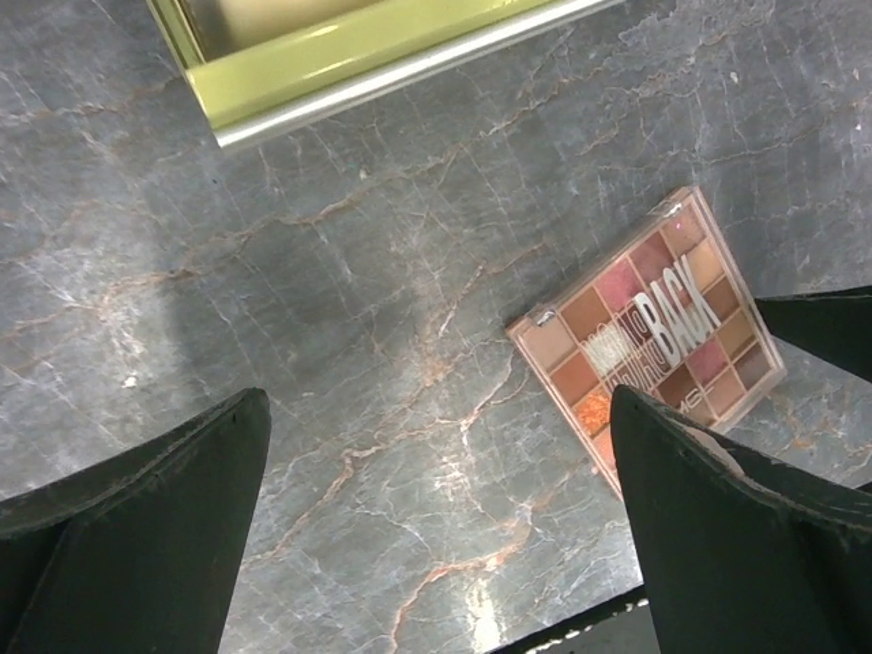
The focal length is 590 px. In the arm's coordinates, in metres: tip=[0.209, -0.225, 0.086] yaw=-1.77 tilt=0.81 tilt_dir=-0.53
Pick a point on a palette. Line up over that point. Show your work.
Palette: at (650, 327)
Where the gripper would land: (373, 354)
Gap right in the picture: about 0.118 m
Gap up in the picture: about 0.006 m
Picture right, in the arm's axes = (cos(yaw), sin(yaw)) = (cos(-1.77), sin(-1.77)) = (-0.198, -0.980)
Picture up, in the arm's axes = (-sin(yaw), cos(yaw)) = (0.980, -0.198)
Move = gap right * picture right + gap up * picture up = 0.118 * (-0.198, -0.980) + 0.006 * (0.980, -0.198) = (-0.017, -0.117) m
Target = tip + move = (0.209, -0.225) + (-0.017, -0.117) = (0.192, -0.342) m
Length of the move = sqrt((-0.017)^2 + (-0.117)^2) = 0.118 m
Lined up to begin with (within 0.02 m)? 0.118 >= 0.02, so no
